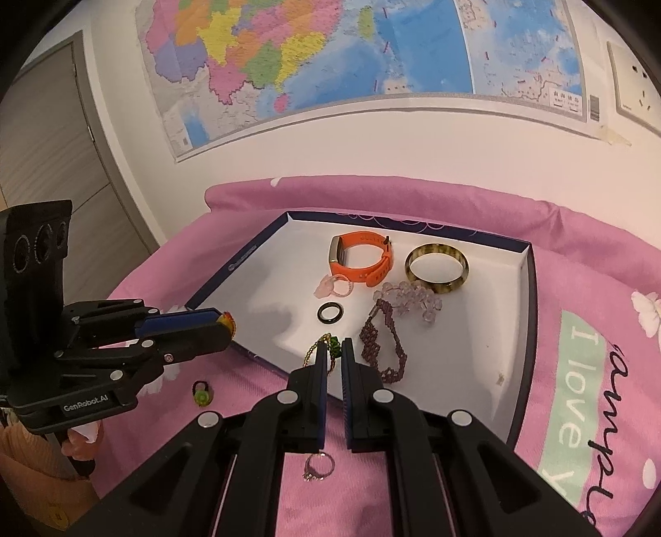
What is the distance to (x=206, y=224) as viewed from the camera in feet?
1.532

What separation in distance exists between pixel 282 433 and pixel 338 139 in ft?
1.173

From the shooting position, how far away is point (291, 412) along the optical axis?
0.241 ft

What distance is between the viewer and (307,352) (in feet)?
0.647

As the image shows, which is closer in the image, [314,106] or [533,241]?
[533,241]

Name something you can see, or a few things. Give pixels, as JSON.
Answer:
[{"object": "thin gold chain", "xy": [313, 351]}]

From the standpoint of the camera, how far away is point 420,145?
26.1 cm

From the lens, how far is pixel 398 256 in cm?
25.0

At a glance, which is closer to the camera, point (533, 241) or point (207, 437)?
point (207, 437)

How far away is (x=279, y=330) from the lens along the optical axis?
221mm

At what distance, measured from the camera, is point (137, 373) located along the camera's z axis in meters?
0.087

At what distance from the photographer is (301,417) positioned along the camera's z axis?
7.3 centimetres

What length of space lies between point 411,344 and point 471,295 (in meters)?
0.071

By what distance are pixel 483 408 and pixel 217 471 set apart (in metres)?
0.154

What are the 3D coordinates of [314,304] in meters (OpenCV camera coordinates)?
(-0.016, 0.017, 0.233)

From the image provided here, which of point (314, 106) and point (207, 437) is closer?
point (207, 437)

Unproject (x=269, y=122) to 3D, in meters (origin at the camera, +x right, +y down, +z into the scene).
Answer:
(-0.104, -0.275, 0.351)

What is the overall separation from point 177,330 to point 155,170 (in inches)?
39.39
